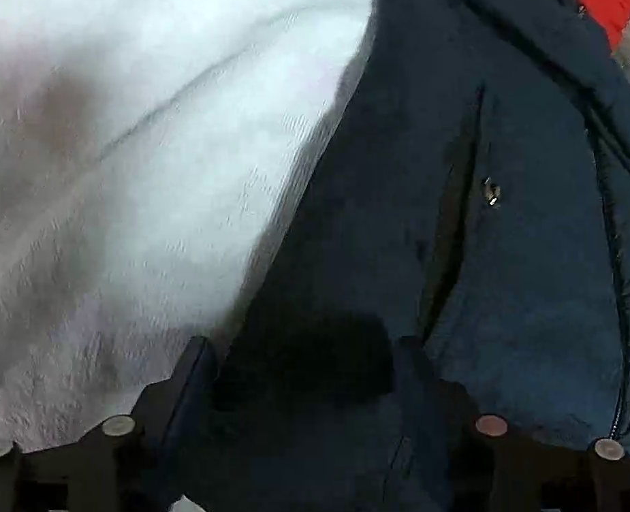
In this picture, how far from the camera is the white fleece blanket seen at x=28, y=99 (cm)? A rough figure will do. 13 cm
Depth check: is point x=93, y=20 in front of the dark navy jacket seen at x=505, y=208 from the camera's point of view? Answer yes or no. yes
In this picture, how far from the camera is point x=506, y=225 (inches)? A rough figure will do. 8 in
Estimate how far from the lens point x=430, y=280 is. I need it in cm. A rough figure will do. 16 cm
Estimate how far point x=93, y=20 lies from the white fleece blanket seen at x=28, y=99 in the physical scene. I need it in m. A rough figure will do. 0.05 m
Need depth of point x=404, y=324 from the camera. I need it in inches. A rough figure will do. 6 in
